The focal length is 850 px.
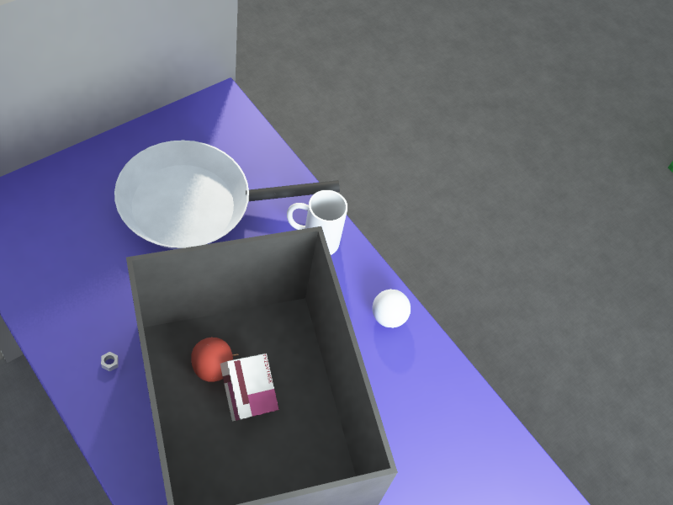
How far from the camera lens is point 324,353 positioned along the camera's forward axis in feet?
4.643

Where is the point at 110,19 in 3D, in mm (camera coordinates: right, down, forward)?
(-383, -394, 1431)

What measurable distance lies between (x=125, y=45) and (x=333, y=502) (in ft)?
2.848

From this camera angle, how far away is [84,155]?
1603 mm

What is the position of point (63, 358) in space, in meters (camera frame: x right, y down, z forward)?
(-0.447, 0.174, 1.383)

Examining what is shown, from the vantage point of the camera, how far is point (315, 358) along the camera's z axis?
4.707 feet

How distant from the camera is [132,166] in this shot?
1558 millimetres

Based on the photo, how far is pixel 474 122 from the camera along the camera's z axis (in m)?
2.668

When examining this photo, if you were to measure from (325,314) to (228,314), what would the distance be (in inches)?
7.85

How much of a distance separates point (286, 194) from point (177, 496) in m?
0.565

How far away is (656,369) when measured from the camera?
227.3 cm

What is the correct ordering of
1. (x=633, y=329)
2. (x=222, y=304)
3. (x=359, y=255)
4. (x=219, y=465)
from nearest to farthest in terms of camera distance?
1. (x=219, y=465)
2. (x=222, y=304)
3. (x=359, y=255)
4. (x=633, y=329)

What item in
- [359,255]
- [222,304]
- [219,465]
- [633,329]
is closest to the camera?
[219,465]

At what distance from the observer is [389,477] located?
3.725 ft

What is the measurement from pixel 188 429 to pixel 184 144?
0.550 m

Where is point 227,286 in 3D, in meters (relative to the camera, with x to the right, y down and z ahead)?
(-0.178, 0.056, 1.385)

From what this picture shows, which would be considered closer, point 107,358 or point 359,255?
point 107,358

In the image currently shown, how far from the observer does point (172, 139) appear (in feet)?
5.410

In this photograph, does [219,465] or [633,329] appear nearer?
[219,465]

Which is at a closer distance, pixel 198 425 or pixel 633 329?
pixel 198 425

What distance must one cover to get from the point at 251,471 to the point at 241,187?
0.528m

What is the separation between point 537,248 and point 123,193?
132.6cm

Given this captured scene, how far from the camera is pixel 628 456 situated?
213.0cm
